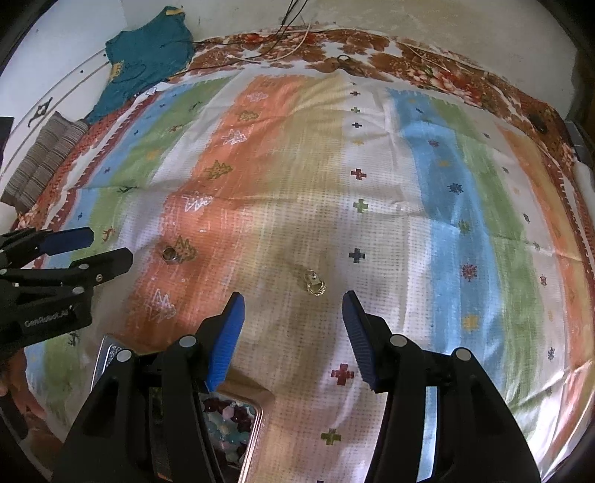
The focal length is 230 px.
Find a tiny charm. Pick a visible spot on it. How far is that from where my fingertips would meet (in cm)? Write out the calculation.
Where the fingertips would meet: at (299, 306), depth: about 12.9 cm
Tiny charm: at (315, 285), depth: about 21.3 cm
Forward = object depth - fingertip depth = 21.3 - 12.9 = 8.4 cm
Right of the fingertips: about 1.6 cm
Down from the fingertips: about 0.4 cm
Distance = sqrt(forward^2 + right^2 + down^2) = sqrt(8.4^2 + 1.6^2 + 0.4^2) = 8.6 cm
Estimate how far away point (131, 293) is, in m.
0.21
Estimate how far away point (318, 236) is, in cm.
23.6
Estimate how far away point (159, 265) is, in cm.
22.7
